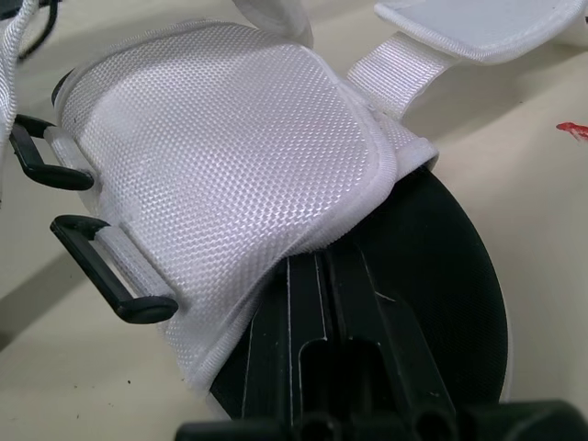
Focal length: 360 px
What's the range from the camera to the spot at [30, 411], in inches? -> 5 inches
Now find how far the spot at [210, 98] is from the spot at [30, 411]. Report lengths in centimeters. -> 13 centimeters
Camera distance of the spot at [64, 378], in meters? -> 0.13 meters
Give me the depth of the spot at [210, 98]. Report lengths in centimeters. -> 11 centimeters
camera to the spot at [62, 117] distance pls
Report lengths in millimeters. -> 120 millimeters
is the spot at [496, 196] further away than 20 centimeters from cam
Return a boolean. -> False
